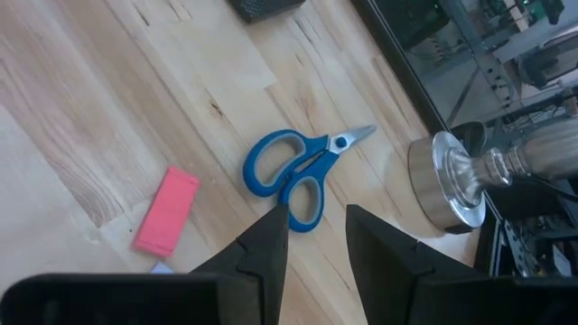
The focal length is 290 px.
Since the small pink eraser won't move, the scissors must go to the left in the image to meet it.
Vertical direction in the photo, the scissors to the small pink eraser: down.
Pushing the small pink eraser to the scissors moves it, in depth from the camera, farther
